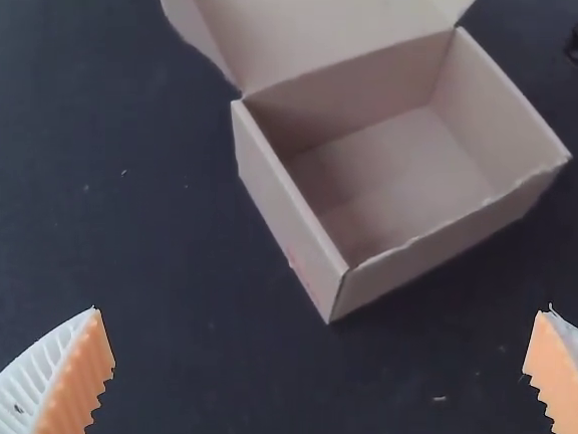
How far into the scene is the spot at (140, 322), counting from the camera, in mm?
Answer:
Roughly 346 mm.
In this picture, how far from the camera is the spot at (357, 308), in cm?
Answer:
It's roughly 35.3 cm from the lens.
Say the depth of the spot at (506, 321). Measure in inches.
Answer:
13.8 in from the camera.
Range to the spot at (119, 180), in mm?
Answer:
It's about 397 mm away.
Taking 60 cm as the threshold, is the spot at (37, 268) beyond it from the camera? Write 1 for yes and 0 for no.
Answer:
0
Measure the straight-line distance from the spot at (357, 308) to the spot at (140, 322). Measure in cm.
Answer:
That's roughly 14.2 cm.
